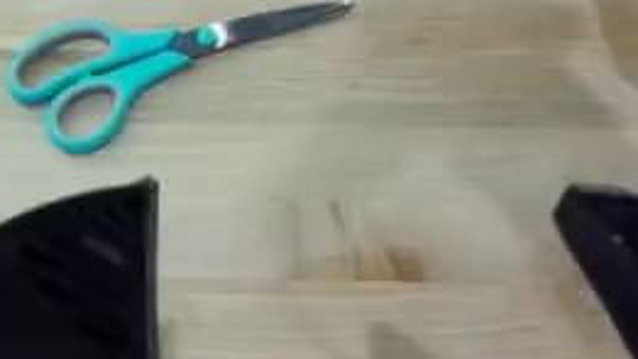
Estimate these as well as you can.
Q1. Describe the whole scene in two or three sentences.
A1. A pair of scissors with teal handles lies closed on a light wooden surface, toward the upper left. Two black gripper fingers reach in from the lower left and the right edge, with nothing held between them.

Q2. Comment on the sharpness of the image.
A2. Somewhat blurry and soft.

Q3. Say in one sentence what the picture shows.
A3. The picture shows teal-handled scissors on a pale wood surface, seen from above between the black fingers of a gripper.

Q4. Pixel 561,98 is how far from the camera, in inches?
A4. 21.6 inches.

